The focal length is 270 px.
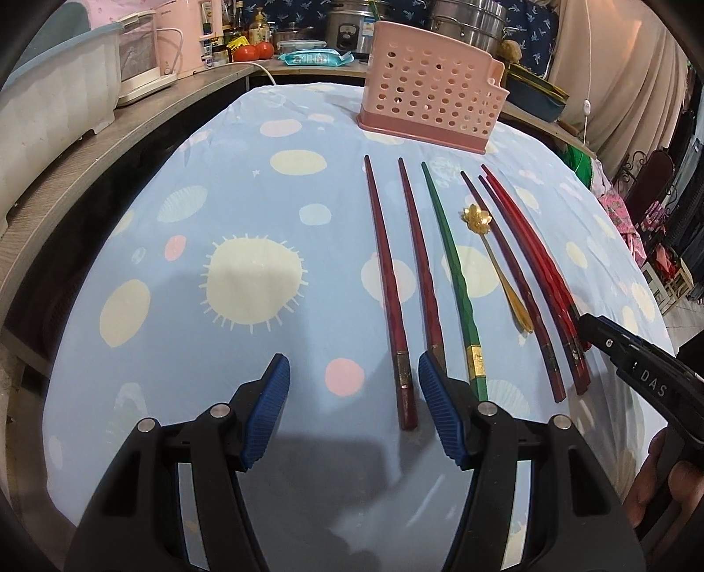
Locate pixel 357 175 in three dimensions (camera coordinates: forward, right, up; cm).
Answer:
(22.8, 0.4, 9.8)

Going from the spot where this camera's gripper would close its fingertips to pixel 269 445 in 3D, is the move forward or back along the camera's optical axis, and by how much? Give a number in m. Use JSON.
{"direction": "back", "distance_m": 0.028}

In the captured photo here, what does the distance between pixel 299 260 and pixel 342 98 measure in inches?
14.31

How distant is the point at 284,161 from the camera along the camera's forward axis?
0.232 m

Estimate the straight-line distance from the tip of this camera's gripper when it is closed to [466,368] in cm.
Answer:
6.4

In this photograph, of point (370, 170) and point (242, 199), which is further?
point (370, 170)

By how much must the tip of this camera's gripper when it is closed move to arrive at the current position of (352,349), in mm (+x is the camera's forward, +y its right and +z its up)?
(6, 0, 2)

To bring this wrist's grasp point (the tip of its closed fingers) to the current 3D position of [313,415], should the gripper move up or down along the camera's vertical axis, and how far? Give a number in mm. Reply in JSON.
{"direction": "down", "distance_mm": 25}

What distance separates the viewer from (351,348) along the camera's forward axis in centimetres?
13.7

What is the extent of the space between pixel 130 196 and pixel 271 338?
0.249 m

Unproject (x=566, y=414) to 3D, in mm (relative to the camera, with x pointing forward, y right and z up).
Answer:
(119, 139, -84)

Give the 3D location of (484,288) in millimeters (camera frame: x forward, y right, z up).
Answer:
(170, 90, -2)

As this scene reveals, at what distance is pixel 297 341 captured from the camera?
0.135 m

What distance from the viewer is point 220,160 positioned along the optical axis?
0.227m

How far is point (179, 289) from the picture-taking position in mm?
142

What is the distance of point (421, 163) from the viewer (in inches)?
10.15

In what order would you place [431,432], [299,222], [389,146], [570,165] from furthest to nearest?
[570,165]
[389,146]
[299,222]
[431,432]

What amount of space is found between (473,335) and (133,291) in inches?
8.51

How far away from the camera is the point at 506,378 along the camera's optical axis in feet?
0.438

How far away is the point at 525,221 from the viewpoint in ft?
0.737

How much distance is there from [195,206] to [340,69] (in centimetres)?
60.1

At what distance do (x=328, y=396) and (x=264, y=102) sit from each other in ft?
1.383

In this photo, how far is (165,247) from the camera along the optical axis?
159 mm

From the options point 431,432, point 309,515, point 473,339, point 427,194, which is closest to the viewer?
point 309,515

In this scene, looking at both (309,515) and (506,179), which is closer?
(309,515)

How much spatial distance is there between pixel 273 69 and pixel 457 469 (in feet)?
2.650

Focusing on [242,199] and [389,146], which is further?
[389,146]
